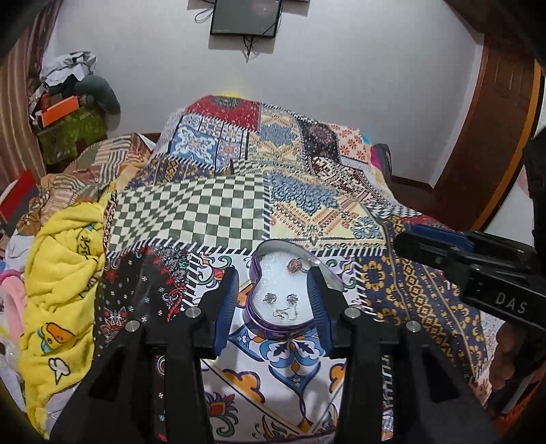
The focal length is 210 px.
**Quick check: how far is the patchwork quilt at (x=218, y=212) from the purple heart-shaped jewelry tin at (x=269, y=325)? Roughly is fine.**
Approximately 16 cm

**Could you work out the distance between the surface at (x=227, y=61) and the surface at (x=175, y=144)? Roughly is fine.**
Approximately 100 cm

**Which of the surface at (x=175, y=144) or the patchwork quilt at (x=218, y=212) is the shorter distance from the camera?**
The patchwork quilt at (x=218, y=212)

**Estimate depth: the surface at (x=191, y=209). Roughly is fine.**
Approximately 26 cm

